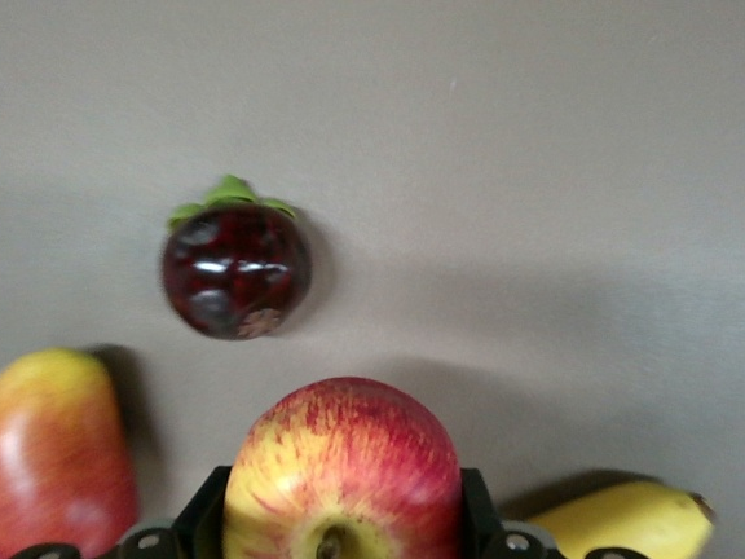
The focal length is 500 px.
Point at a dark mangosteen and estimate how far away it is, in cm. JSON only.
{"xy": [234, 271], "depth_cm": 19.0}
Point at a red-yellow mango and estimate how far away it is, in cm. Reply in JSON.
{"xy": [45, 456], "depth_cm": 20.1}
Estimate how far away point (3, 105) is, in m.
0.238
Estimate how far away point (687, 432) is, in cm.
23.6
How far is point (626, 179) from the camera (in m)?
0.226
